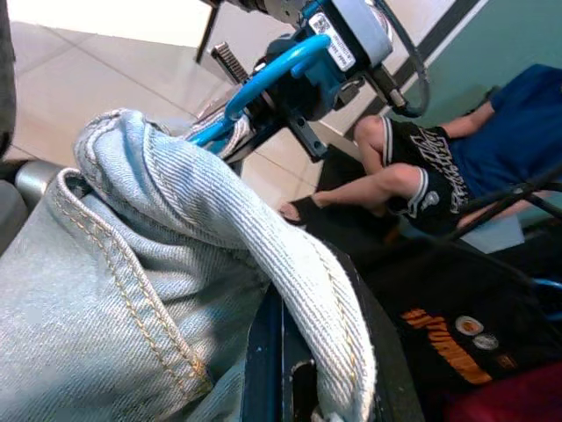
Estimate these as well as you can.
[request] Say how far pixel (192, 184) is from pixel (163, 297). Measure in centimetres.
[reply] 3.5 cm
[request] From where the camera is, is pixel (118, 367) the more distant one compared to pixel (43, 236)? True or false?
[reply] false
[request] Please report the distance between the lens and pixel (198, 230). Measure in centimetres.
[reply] 9.4 cm
